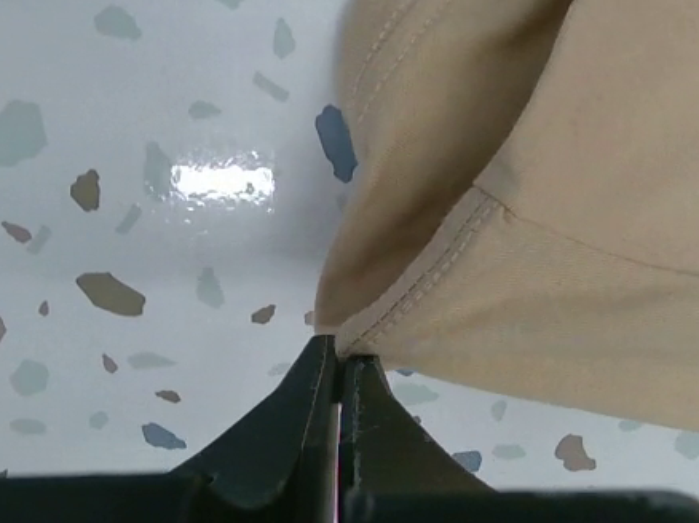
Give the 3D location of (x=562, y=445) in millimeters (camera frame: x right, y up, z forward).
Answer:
(75, -65, 218)

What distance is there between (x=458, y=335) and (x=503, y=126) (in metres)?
0.063

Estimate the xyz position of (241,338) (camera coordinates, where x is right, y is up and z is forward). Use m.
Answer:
(-0.034, -0.024, 0.200)

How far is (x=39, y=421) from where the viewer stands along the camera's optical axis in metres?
0.213

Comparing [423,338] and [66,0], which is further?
[423,338]

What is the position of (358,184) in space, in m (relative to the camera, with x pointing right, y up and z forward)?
(0.003, 0.021, 0.171)

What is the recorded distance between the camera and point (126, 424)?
213mm

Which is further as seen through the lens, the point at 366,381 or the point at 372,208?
the point at 372,208

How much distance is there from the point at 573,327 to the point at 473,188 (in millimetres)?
55

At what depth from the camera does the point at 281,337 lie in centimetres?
19.9

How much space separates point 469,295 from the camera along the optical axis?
0.180 metres

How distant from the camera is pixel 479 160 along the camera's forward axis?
17.2 cm

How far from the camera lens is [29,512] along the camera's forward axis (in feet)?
0.109

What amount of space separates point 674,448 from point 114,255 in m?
0.201

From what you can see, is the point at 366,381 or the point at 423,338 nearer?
the point at 366,381

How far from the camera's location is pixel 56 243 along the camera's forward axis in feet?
0.610

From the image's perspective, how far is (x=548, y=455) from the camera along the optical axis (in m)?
0.219

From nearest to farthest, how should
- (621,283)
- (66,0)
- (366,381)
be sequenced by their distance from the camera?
(366,381) < (66,0) < (621,283)

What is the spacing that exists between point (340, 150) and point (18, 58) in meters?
0.088

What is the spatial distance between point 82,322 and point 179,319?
30 millimetres

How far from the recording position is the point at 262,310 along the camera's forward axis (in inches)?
7.69

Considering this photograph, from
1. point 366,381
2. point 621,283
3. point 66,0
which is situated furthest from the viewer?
point 621,283

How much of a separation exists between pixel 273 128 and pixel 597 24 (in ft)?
0.298
